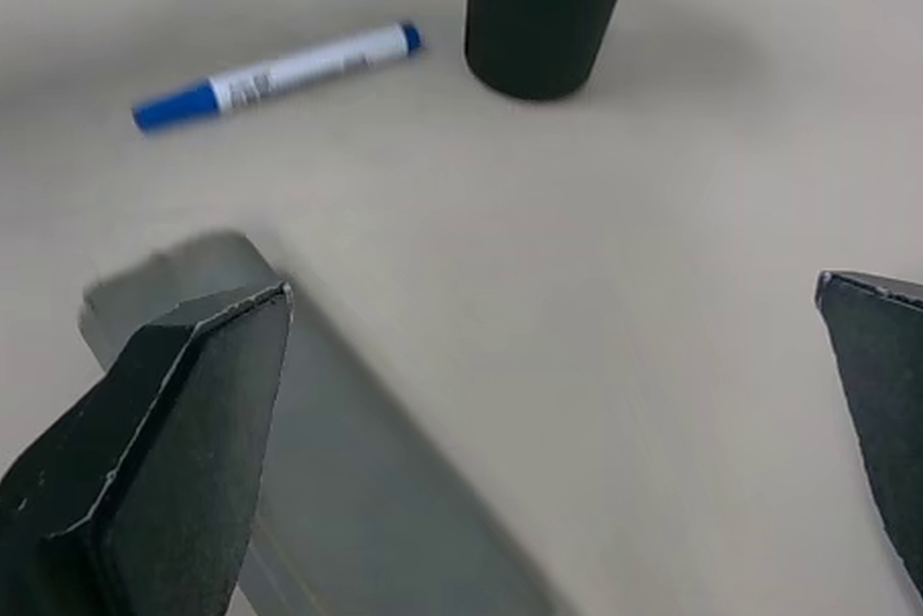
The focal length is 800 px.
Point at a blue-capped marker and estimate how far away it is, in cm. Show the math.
Position in the image: (232, 90)
Edge pixels: (135, 121), (416, 34)
Size in the image = sqrt((416 - 135)^2 + (121 - 34)^2) = 294 px
True size ≈ 12.6 cm
Depth = focal length * true size / size in the image = 800 * 12.6 / 294 = 34.3 cm
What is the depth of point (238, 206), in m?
0.30
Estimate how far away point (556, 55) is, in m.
0.34
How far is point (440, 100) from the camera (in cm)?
34.6
